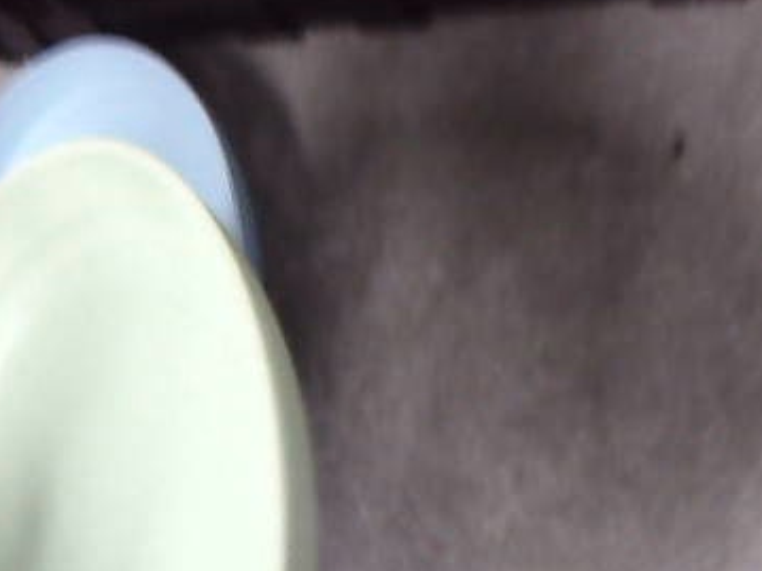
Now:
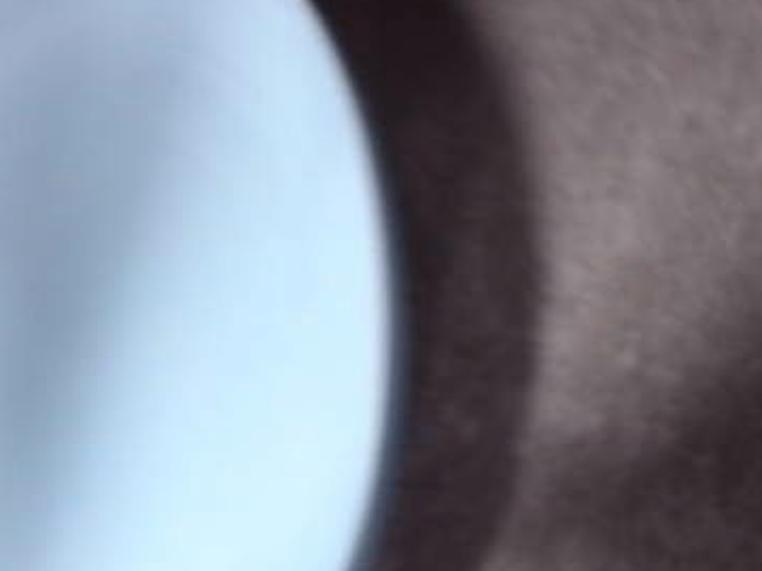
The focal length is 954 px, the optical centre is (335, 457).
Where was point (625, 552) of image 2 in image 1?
[364, 305]
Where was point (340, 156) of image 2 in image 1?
[213, 157]
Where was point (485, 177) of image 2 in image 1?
[285, 158]
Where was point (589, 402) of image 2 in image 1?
[341, 244]
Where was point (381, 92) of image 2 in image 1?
[236, 132]
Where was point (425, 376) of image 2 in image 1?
[274, 258]
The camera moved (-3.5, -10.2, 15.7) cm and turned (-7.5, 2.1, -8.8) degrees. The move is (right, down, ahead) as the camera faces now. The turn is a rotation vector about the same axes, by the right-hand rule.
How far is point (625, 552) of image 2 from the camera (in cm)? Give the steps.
Same point in image 1: (364, 305)
Lens distortion: small
With the camera's turn undone = (364, 305) rotated by (7.5, -2.1, 8.8) degrees = (363, 178)
Parallax in y = 178 - 552 = -374 px
Pixels from centre = 178 - 457 = -279 px
Depth = (focal length × move down - pixels from centre × move ahead) / parallax = (954 × (-10.2) - (-279) × 15.7) / (-374) = (-9730.8 - (-4380.3)) / (-374) = -5350.5 / (-374) = 14.3 cm
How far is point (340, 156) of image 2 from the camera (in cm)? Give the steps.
Same point in image 1: (213, 157)
Lens distortion: small
With the camera's turn undone = (213, 157) rotated by (7.5, -2.1, 8.8) degrees = (230, -8)
Parallax in y = -8 - 156 = -164 px
Pixels from centre = -8 - 457 = -465 px
Depth = (focal length × move down - pixels from centre × move ahead) / parallax = (954 × (-10.2) - (-465) × 15.7) / (-164) = (-9730.8 - (-7300.5)) / (-164) = -2430.3 / (-164) = 14.8 cm
